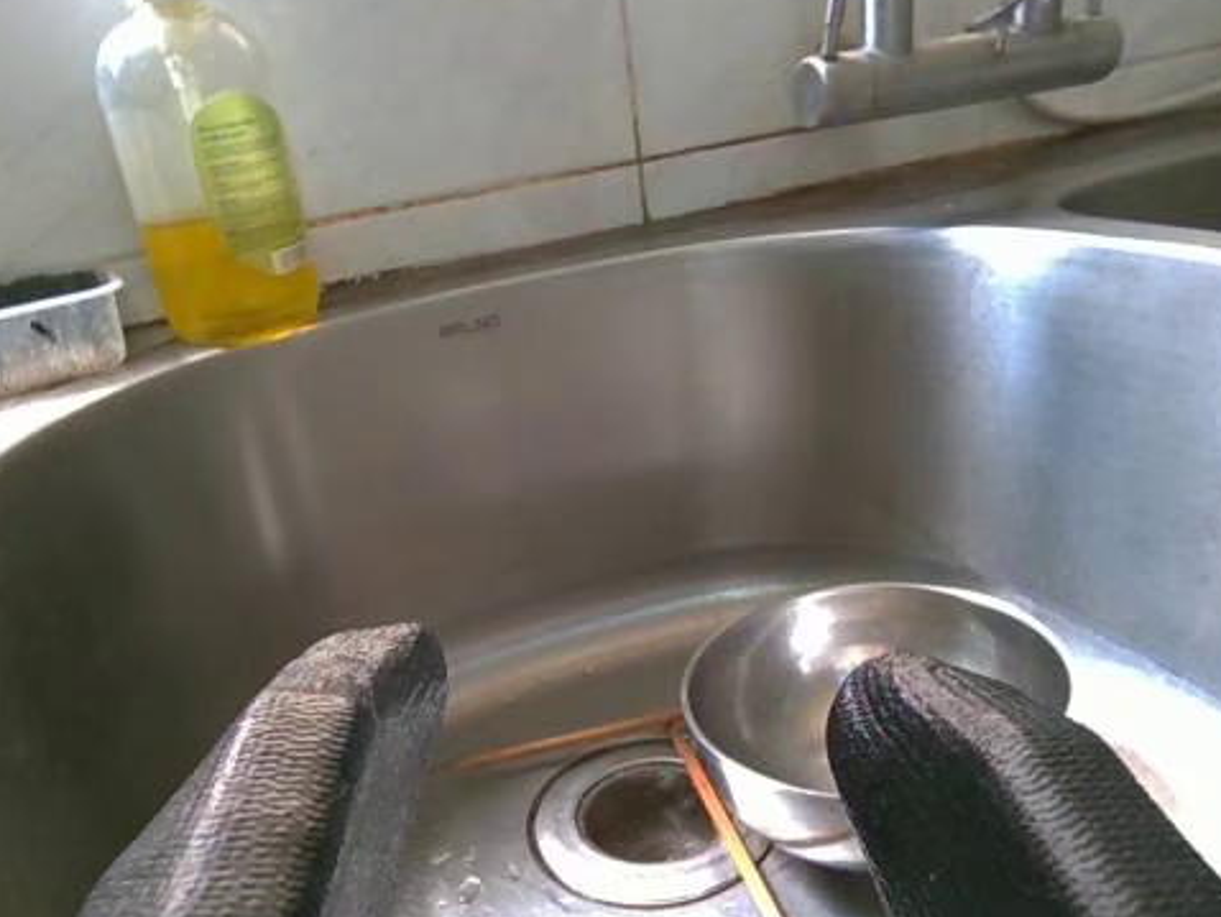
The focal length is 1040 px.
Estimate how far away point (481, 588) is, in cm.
51.8
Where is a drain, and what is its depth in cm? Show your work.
Position in the image: (621, 828)
Opposite edges: (552, 873), (698, 799)
Size in pixels = √((698 - 552)² + (873 - 799)²) = 164 px
Real size ≈ 7.2 cm
Distance from the camera = focal length · real size / size in pixels = 1040 · 7.2 / 164 = 45.7 cm
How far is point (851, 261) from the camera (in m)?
0.47
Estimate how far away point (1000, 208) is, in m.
0.48
